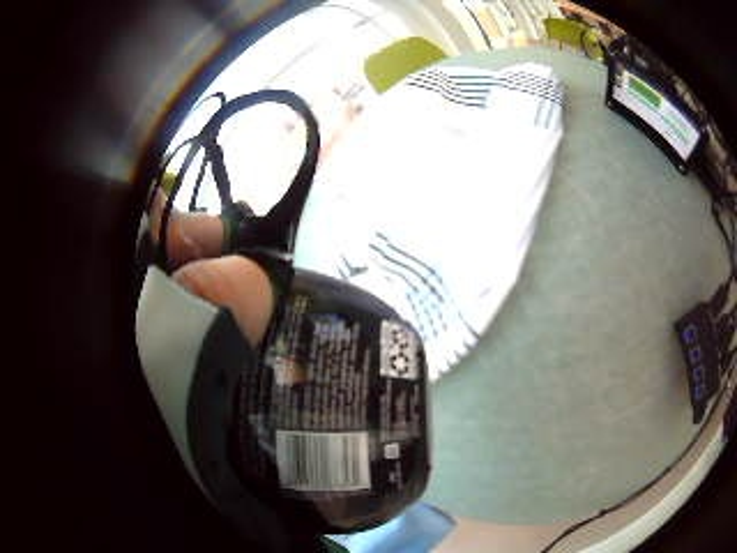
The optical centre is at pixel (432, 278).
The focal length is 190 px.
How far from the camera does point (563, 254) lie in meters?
0.125

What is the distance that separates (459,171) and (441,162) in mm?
22

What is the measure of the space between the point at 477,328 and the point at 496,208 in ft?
0.328

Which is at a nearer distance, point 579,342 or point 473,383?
point 579,342

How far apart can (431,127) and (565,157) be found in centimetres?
14.4

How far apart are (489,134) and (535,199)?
0.091m

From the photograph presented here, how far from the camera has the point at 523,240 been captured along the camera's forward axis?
0.135m

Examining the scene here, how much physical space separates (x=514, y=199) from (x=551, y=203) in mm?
34

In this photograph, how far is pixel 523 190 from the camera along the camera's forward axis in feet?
0.451

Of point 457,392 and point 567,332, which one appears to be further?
point 457,392

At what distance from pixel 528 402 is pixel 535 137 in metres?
0.242

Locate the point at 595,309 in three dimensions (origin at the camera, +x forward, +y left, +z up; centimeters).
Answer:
(10.7, -12.5, -2.4)

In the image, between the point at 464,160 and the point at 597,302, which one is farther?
the point at 464,160

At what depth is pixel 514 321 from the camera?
0.451ft

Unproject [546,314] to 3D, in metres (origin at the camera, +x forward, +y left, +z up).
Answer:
(0.126, -0.088, -0.027)

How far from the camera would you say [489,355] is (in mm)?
142

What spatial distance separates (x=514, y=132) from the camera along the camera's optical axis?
142 mm

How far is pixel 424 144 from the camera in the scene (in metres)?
0.171

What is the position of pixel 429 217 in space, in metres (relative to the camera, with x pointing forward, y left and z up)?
(0.167, 0.002, 0.056)

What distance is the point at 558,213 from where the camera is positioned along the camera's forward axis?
12.9 centimetres

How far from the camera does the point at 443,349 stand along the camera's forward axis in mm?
156
